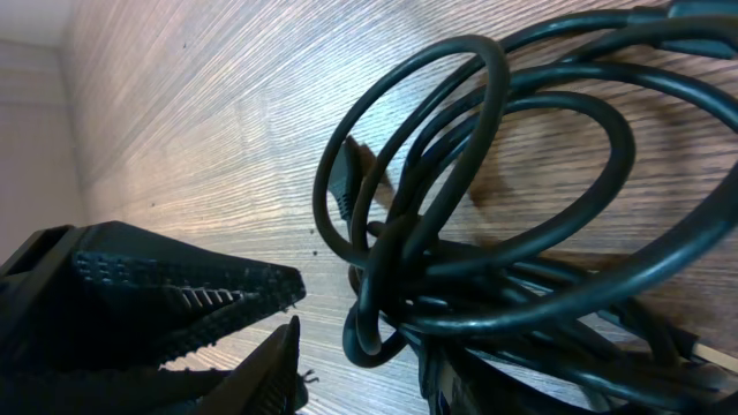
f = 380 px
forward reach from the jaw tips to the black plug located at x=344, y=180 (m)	0.110
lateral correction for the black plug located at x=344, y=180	left
